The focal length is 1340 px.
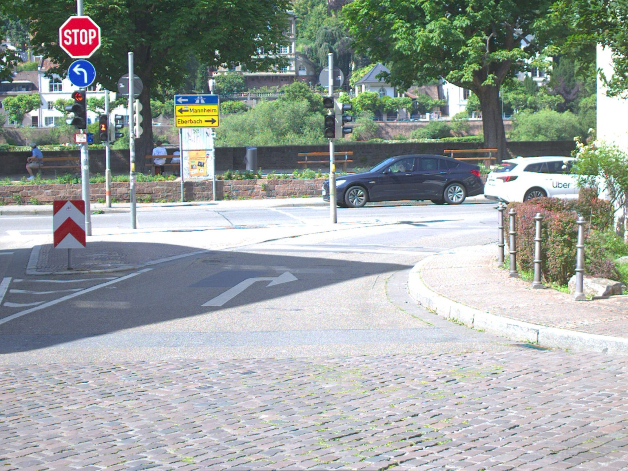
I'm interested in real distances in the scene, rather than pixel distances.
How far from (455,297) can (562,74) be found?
36966 mm

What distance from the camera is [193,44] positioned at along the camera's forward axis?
47288mm

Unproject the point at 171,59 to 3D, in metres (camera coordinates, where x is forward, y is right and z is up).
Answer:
(51.52, -5.46, 6.71)

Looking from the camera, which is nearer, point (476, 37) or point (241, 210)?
point (241, 210)

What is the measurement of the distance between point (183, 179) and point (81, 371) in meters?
35.0

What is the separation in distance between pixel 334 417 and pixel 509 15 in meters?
44.5

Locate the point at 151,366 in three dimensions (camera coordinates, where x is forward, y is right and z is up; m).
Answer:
(11.11, -1.35, -1.08)

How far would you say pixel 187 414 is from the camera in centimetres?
865

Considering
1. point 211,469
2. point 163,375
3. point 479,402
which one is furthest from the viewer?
point 163,375

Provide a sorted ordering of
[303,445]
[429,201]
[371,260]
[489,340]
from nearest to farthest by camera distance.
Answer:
[303,445] < [489,340] < [371,260] < [429,201]

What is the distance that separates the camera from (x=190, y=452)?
7.52 m

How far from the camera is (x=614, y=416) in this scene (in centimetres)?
855

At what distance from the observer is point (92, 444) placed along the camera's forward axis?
25.1 feet

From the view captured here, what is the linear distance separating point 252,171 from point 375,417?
38491 millimetres

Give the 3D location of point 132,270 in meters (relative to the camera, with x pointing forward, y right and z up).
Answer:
(20.72, -2.80, -0.53)

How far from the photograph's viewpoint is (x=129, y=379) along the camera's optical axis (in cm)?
1016

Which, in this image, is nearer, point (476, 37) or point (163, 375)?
point (163, 375)

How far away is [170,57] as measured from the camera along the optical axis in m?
51.0

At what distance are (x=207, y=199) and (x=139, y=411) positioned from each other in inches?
1393

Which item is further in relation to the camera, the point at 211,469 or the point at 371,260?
the point at 371,260

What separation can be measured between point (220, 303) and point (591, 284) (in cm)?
446

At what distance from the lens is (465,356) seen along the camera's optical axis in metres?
11.4

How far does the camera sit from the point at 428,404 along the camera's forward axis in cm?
900
